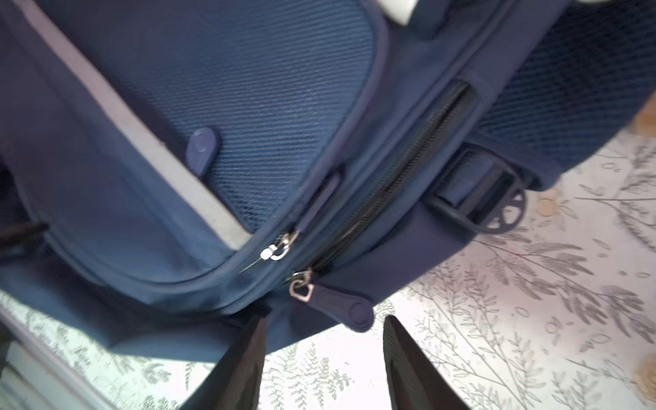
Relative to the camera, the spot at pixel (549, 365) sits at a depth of 137 mm.
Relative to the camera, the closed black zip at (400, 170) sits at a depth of 87 mm.
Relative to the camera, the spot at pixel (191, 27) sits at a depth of 105 mm.
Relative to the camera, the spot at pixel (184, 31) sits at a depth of 106 mm.
